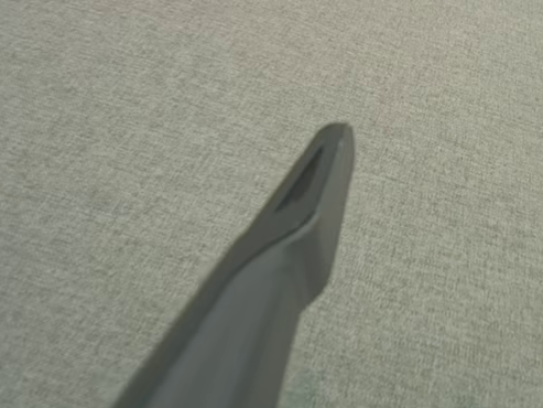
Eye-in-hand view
Prompt: If you measured from the camera, would the spot at x=55, y=344 or the spot at x=107, y=68 be closer?
Response: The nearer to the camera, of the spot at x=55, y=344 and the spot at x=107, y=68, is the spot at x=55, y=344.

Prompt: How far back from the lens is the spot at x=431, y=161?
Response: Looking through the camera, the spot at x=431, y=161 is about 0.208m away.

Prompt: What's the z-distance of the spot at x=322, y=158 from the camera?
Response: The camera sees the spot at x=322, y=158 at a depth of 0.096m.

Prompt: i need the depth for the spot at x=20, y=275
Response: The spot at x=20, y=275 has a depth from the camera of 0.184m.

Prompt: Which is closer to the camera if you compare the spot at x=332, y=372 and the spot at x=318, y=249?
Response: Depth-wise, of the spot at x=332, y=372 and the spot at x=318, y=249, the nearer is the spot at x=318, y=249.

Prompt: Work out how far the spot at x=20, y=275 is from the spot at x=322, y=158.
Response: The estimated distance from the spot at x=322, y=158 to the spot at x=20, y=275 is 0.120m.

Prompt: Distance, the spot at x=318, y=249 to the spot at x=107, y=68?
Response: The direct distance between the spot at x=318, y=249 and the spot at x=107, y=68 works out to 0.175m.

Prompt: Tell me the distance between the spot at x=55, y=344 and the spot at x=431, y=161.
Response: The spot at x=431, y=161 lies at a distance from the spot at x=55, y=344 of about 0.133m.

